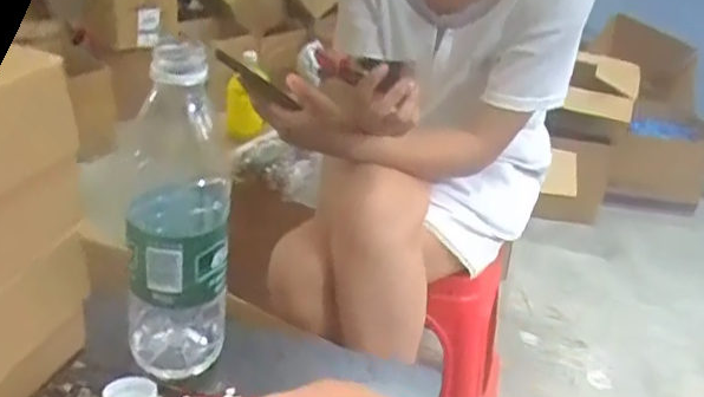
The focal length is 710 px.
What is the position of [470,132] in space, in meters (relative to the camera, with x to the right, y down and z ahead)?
(0.175, -0.097, 1.048)

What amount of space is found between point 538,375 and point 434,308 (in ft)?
2.013

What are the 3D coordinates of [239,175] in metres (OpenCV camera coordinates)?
(-0.227, -0.046, 1.437)

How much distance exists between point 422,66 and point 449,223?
0.229 meters

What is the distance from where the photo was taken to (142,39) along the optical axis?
7.286 ft

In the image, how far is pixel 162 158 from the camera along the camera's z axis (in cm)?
44.1

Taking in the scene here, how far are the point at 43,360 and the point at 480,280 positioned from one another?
753 millimetres

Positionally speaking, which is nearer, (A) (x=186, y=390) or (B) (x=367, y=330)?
(A) (x=186, y=390)

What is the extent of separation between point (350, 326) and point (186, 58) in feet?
2.167

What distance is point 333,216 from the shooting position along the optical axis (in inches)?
36.47

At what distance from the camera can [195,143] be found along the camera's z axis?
0.430 meters

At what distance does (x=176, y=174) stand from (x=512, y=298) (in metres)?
1.465

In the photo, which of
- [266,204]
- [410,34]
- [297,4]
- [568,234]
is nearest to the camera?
[410,34]

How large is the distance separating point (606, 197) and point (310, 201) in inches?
43.18

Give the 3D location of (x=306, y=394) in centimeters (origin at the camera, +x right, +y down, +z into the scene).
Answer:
(-1.3, 5.7, 20.7)

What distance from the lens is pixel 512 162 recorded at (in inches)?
41.71

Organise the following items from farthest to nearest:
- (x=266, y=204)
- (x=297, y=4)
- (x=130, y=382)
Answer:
(x=297, y=4) → (x=266, y=204) → (x=130, y=382)

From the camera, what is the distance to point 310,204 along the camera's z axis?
4.631 feet

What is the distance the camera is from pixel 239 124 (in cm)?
153.2

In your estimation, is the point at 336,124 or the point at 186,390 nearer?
the point at 186,390

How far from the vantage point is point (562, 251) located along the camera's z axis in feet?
6.054

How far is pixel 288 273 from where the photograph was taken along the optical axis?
969 mm

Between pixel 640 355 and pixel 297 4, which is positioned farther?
pixel 297 4
